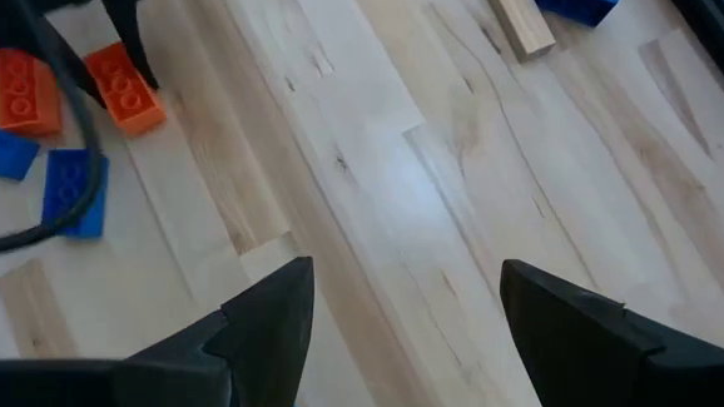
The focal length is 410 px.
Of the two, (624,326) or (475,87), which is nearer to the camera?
(624,326)

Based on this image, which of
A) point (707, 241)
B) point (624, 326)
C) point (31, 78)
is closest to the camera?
point (624, 326)

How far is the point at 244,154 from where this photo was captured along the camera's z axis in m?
0.320

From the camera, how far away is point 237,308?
7.4 cm

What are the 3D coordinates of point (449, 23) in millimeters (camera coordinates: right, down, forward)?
(71, -147, 329)

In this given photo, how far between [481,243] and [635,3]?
0.237 m

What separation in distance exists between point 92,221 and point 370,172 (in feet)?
0.693

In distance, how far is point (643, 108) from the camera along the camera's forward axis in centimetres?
30.9

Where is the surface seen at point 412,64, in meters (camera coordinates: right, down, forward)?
(0.041, -0.112, 0.325)

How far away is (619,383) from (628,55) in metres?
0.341

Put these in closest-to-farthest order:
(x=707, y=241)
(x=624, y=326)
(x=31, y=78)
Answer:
(x=624, y=326), (x=707, y=241), (x=31, y=78)

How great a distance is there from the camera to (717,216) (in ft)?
0.963

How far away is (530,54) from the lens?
31.0cm

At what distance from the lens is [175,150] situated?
0.324m

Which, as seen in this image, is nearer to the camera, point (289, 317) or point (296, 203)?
point (289, 317)

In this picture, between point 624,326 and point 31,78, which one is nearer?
point 624,326

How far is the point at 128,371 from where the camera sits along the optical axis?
38 mm

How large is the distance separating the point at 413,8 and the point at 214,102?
0.589ft

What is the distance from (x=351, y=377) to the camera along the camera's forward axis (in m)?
0.290

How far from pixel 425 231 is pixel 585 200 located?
0.405 feet

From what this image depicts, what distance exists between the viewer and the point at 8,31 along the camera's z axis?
0.255m

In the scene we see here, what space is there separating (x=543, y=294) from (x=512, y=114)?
260mm

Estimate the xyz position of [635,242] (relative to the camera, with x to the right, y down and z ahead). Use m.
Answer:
(0.204, 0.029, 0.294)
